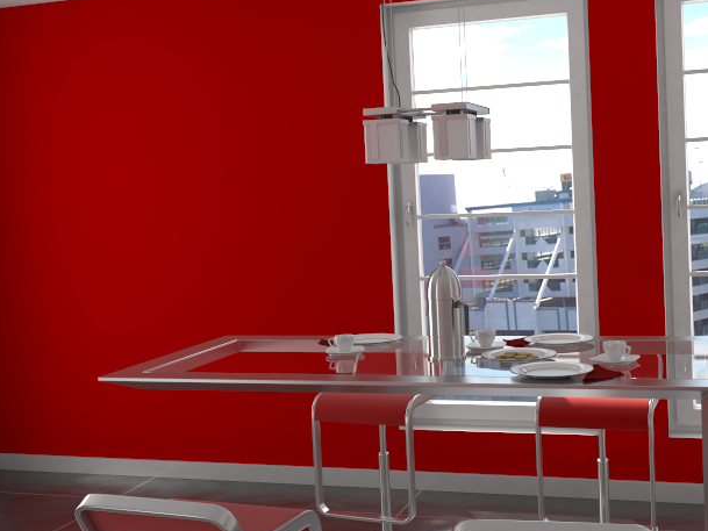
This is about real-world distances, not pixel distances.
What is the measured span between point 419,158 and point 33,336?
350 cm

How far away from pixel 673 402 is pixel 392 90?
80.3 inches

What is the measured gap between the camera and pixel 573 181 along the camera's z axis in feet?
16.0

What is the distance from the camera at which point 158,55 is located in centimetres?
544

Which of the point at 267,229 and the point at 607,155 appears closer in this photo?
the point at 607,155

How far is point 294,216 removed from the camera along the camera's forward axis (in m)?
5.26

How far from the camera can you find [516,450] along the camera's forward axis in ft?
16.3

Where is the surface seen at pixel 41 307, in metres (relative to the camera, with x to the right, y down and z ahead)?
(-1.74, 0.23, 5.82)

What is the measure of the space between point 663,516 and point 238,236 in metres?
2.48

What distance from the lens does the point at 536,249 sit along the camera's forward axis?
4.98 metres

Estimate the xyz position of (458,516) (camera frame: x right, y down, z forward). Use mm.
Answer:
(476, 1139, 4695)

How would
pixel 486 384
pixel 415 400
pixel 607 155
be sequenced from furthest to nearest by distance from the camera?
pixel 607 155
pixel 415 400
pixel 486 384

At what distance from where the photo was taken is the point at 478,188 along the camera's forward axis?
505cm

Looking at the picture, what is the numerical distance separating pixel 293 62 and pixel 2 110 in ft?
5.81

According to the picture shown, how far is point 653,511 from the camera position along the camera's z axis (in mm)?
3472

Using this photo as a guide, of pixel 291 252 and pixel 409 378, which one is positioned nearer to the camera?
pixel 409 378

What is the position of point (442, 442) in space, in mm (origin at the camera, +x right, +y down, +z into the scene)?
(437, 870, 5092)

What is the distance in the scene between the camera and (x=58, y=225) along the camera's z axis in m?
5.74

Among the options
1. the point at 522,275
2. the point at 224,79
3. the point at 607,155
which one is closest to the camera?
the point at 607,155

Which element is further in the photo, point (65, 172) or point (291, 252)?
point (65, 172)

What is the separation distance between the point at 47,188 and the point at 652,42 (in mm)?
3305

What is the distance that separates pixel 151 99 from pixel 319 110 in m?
0.95

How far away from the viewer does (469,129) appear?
9.27 feet
